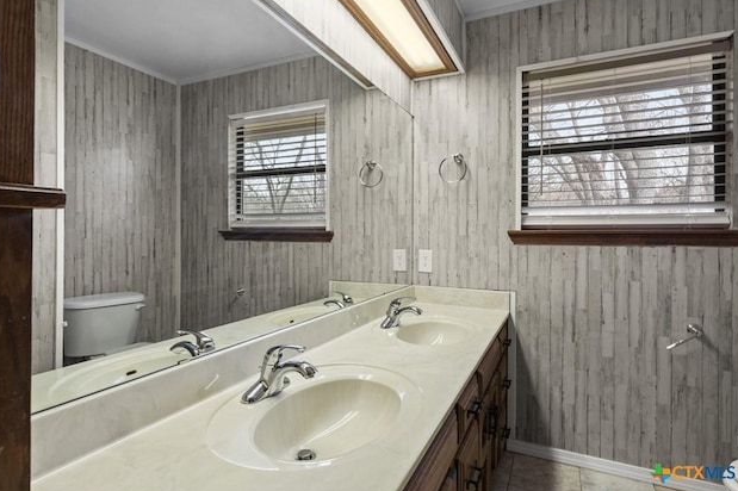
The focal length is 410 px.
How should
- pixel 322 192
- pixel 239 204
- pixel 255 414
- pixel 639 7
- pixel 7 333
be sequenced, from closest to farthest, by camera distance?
pixel 7 333 → pixel 255 414 → pixel 239 204 → pixel 322 192 → pixel 639 7

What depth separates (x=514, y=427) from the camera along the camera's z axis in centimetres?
229

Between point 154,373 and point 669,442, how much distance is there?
7.56 ft

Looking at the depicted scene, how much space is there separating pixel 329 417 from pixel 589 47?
6.99ft

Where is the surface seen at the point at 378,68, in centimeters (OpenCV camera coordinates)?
(5, -87, 203)

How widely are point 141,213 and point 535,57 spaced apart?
6.84ft

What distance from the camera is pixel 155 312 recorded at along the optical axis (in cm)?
98

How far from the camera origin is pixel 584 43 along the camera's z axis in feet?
6.84

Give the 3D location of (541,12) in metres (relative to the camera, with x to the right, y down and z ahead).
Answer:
(0.91, -1.22, 2.16)

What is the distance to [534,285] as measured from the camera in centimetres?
221

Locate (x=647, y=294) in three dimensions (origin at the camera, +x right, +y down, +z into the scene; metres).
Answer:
(1.36, 0.24, 2.01)

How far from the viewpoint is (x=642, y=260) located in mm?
2004

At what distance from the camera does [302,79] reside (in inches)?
57.9

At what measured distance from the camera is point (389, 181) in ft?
7.20

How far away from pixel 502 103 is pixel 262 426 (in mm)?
1994

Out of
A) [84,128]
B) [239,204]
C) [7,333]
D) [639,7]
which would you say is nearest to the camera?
[7,333]

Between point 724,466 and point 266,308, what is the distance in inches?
86.9

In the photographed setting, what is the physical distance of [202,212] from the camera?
1080 millimetres

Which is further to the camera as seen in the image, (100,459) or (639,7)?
(639,7)

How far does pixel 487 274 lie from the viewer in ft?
7.55

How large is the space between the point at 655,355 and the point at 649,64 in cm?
141

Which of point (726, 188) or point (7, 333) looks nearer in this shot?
point (7, 333)

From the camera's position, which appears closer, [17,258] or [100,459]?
[17,258]
